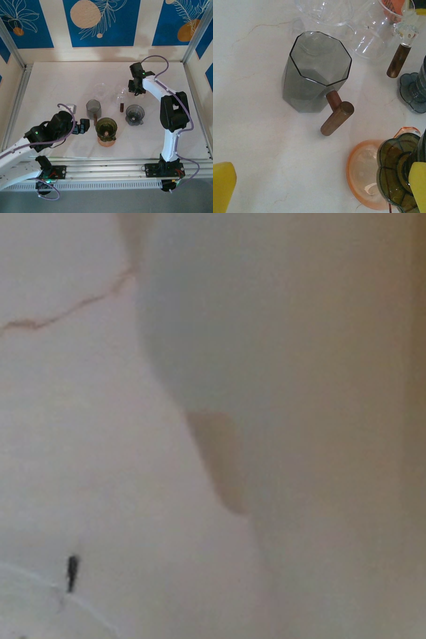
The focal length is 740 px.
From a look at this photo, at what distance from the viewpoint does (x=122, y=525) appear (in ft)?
0.551

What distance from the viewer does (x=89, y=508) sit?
0.170 meters

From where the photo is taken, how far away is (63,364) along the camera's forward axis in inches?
6.80

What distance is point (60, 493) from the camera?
0.171m

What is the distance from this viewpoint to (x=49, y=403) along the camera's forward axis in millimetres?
173

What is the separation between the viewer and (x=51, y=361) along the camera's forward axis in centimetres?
17.3

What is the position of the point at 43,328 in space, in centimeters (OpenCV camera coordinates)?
(-3.7, -2.1, 17.4)

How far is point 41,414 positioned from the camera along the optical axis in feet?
0.568

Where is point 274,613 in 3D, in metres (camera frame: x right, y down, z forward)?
(0.014, 0.041, 0.159)

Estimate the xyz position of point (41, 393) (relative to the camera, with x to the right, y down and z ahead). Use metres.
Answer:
(-0.038, -0.007, 0.173)

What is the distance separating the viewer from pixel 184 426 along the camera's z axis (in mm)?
166

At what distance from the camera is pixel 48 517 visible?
0.172 meters

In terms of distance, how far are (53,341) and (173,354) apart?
3.3cm
